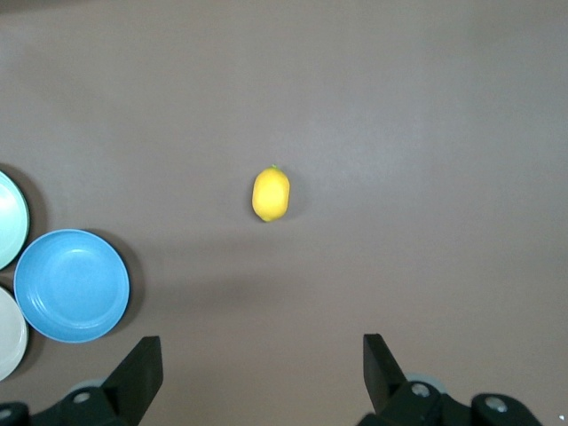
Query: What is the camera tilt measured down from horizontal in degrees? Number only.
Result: 86
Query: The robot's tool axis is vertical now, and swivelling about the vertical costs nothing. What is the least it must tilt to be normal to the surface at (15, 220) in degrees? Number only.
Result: 18
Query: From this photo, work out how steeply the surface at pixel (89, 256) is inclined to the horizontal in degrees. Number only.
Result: 1
